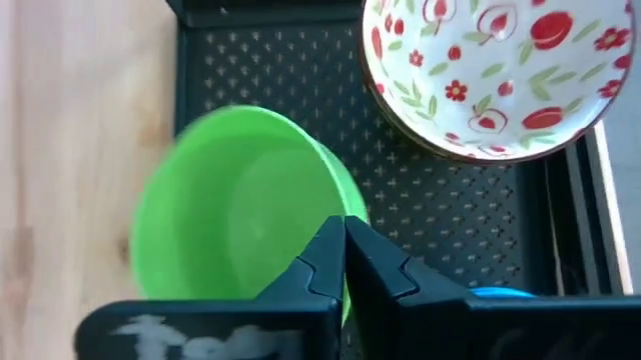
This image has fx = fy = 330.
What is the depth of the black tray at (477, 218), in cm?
20.6
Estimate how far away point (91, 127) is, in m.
0.22
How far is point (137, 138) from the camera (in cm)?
21.8
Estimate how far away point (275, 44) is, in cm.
22.1
